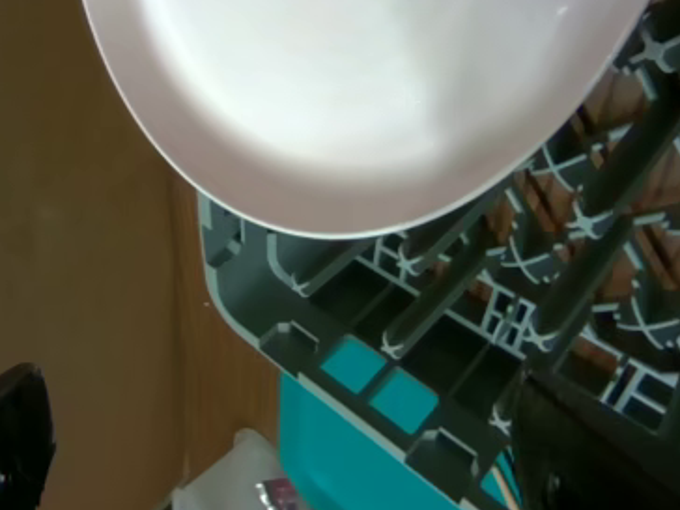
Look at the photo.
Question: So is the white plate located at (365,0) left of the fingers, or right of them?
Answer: right

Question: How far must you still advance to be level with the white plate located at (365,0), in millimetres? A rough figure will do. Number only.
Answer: 100

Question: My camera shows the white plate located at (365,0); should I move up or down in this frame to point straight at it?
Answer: up

